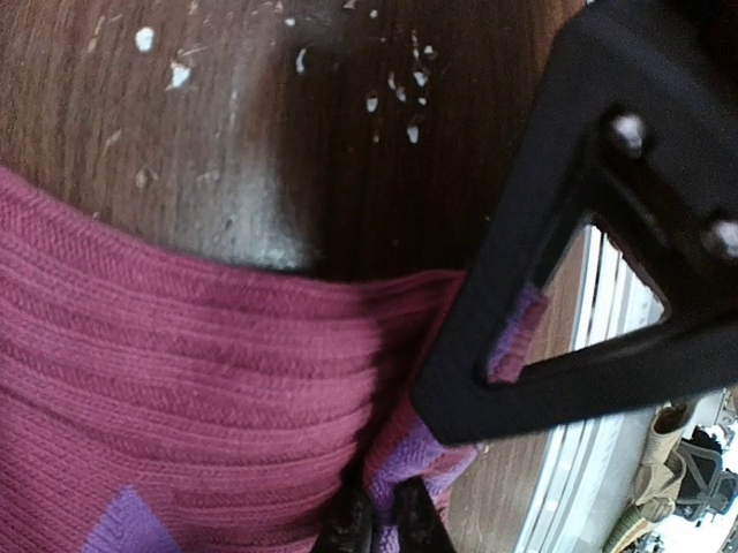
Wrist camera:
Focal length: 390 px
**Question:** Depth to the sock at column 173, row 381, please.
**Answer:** I'd estimate 5.8 cm.

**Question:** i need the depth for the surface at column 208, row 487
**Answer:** 6.3 cm from the camera.

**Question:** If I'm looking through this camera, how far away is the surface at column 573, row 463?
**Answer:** It's about 20.4 cm away.

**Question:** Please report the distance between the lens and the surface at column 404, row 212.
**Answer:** Close to 8.9 cm.

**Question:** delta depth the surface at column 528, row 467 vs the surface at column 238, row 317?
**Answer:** Around 9.8 cm, I think.

